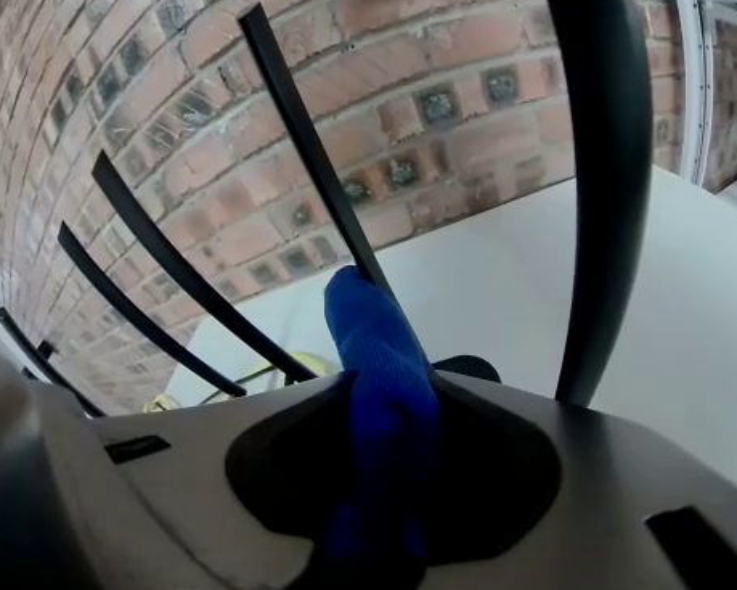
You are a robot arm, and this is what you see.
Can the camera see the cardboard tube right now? No.
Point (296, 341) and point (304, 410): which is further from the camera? point (296, 341)
